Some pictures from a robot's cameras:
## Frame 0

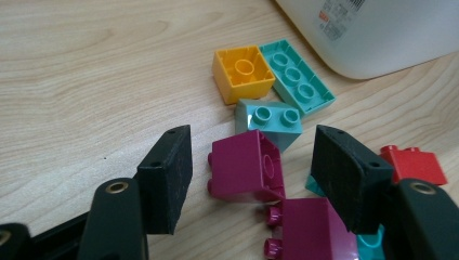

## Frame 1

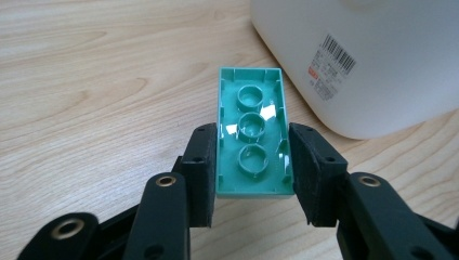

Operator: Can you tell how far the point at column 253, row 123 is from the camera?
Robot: 11.0 cm
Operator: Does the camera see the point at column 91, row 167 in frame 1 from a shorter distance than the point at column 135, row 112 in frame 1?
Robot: Yes
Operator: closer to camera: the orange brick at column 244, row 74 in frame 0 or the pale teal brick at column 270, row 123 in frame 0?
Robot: The pale teal brick
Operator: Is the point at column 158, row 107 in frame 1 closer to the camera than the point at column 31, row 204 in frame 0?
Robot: No
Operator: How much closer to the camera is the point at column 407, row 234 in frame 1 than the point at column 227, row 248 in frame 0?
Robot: 7.1 cm
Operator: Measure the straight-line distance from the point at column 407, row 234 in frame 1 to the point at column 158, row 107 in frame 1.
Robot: 15.3 cm
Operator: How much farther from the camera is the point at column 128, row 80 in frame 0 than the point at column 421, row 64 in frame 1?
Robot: 5.4 cm
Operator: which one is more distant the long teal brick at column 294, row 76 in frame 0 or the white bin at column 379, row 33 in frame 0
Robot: The long teal brick
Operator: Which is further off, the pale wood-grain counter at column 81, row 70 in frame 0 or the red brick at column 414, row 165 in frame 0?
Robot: The pale wood-grain counter
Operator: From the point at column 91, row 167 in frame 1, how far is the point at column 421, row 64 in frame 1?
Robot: 18.0 cm
